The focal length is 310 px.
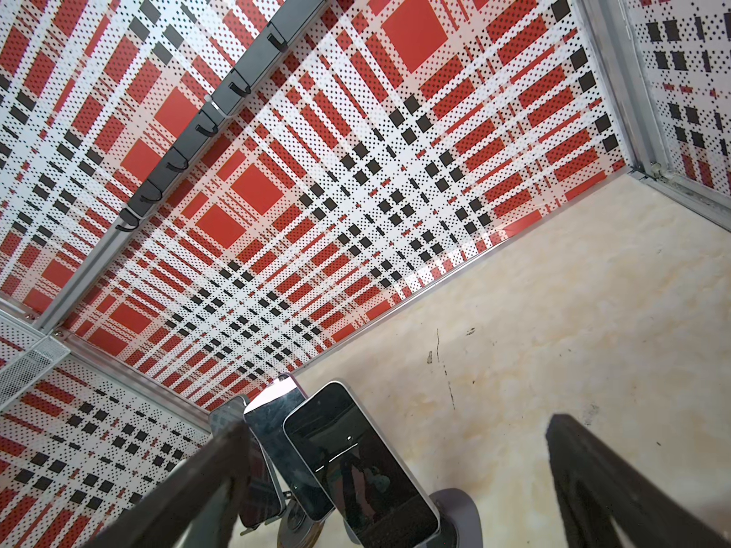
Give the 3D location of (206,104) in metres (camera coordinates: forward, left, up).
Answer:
(0.481, 0.233, 0.236)

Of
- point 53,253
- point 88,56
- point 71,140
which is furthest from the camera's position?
point 53,253

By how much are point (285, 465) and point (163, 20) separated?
587 millimetres

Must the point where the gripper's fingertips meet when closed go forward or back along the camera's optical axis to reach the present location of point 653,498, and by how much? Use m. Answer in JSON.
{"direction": "back", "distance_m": 0.038}

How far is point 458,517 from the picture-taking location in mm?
302

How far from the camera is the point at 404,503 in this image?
0.261 m

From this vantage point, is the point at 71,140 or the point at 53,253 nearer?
the point at 71,140

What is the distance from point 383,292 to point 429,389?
298mm

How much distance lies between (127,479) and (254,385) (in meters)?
0.319

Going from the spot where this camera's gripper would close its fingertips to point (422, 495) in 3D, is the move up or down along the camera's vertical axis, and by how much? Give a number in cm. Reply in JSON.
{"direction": "down", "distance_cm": 12.6}

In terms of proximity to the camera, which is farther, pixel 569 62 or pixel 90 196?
pixel 90 196

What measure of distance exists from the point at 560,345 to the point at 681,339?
107 mm

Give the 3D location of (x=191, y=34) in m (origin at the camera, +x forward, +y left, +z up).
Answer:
(0.473, 0.251, 0.326)

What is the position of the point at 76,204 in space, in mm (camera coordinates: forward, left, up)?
(647, 546, 124)

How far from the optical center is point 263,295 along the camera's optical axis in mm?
741

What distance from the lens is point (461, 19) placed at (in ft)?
1.372

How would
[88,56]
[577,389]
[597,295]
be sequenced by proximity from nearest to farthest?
[577,389] < [597,295] < [88,56]

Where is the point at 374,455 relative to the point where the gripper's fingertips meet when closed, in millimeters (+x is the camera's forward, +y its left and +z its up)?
(171, 1, -95)

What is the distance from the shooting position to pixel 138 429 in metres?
0.867

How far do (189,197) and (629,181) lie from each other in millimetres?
750

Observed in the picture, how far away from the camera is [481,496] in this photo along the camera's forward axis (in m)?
0.300

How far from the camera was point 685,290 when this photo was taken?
0.277 m

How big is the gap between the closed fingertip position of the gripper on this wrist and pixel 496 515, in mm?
271

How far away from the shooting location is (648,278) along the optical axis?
1.020 ft

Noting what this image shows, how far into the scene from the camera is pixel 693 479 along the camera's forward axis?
20.1 centimetres

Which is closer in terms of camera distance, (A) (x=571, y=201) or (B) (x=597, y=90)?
(B) (x=597, y=90)

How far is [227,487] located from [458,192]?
55.1cm
